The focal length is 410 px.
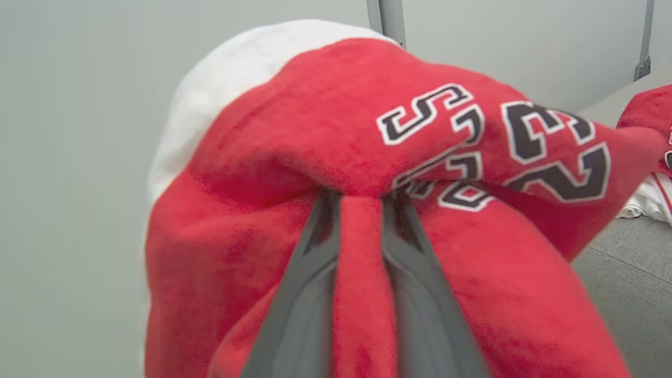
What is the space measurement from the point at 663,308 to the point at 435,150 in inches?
16.08

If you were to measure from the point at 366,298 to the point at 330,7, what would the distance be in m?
0.651

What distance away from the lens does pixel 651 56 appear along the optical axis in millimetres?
1278

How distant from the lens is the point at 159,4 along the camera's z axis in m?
0.516

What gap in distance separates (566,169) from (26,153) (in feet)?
1.894

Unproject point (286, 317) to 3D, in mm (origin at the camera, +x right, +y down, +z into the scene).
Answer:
(-7, 20, 66)

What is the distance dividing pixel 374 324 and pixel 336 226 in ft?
0.066

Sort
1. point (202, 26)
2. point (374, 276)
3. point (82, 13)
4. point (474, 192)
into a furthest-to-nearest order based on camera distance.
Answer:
1. point (202, 26)
2. point (82, 13)
3. point (474, 192)
4. point (374, 276)

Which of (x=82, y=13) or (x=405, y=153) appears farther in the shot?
(x=82, y=13)

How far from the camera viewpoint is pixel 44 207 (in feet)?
1.716

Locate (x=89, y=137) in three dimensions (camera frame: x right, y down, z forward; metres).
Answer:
(-0.303, -0.065, 0.524)

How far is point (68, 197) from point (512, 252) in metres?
0.584

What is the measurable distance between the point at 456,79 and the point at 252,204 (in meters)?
0.059

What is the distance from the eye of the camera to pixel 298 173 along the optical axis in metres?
0.095

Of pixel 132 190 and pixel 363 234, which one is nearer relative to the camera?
pixel 363 234

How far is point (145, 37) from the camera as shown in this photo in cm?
52.1

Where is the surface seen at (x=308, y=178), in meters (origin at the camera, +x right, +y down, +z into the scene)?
(-0.006, -0.002, 0.095)

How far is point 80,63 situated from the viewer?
49.4 centimetres

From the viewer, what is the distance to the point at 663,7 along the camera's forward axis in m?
1.201

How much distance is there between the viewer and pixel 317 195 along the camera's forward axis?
0.095 m

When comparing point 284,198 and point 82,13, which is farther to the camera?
point 82,13

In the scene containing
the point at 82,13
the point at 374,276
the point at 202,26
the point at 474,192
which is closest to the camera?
the point at 374,276

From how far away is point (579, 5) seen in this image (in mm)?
1009
